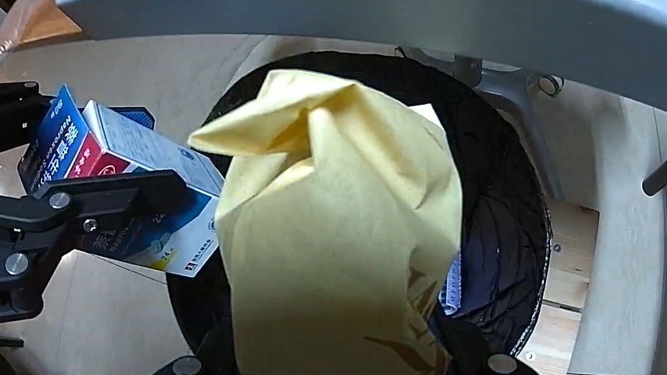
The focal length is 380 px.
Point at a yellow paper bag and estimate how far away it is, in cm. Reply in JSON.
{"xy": [337, 217], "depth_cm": 7.2}
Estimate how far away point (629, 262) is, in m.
0.730
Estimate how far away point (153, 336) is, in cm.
92.4
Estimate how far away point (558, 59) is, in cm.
8.8
